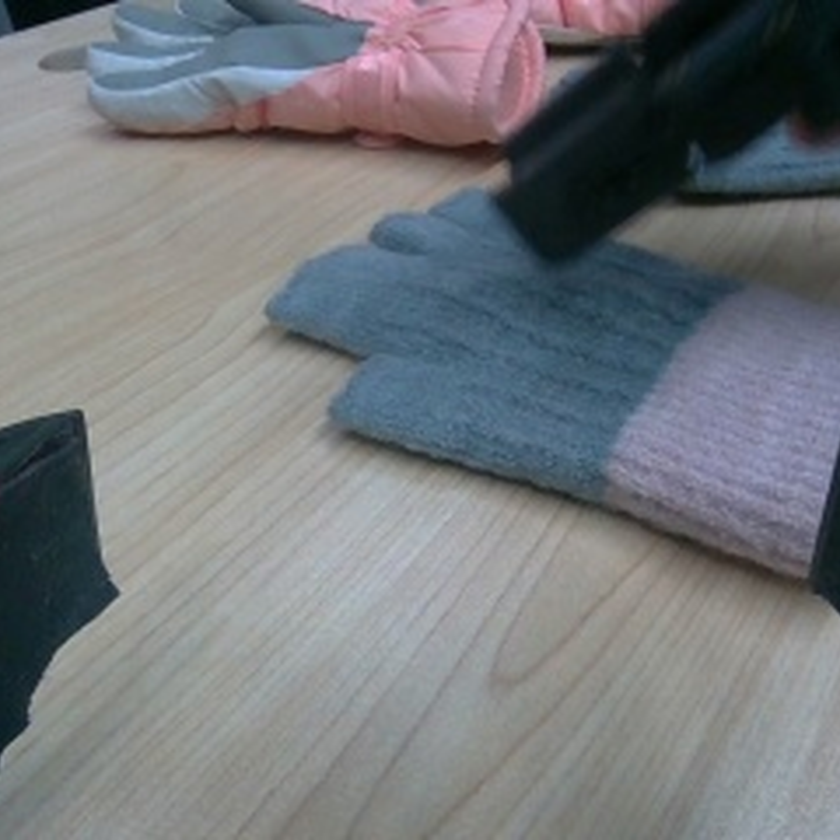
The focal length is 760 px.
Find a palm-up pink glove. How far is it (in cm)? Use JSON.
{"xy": [425, 75], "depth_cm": 27.6}
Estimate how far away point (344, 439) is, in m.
0.183
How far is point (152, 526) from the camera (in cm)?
16.5
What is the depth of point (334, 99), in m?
0.293
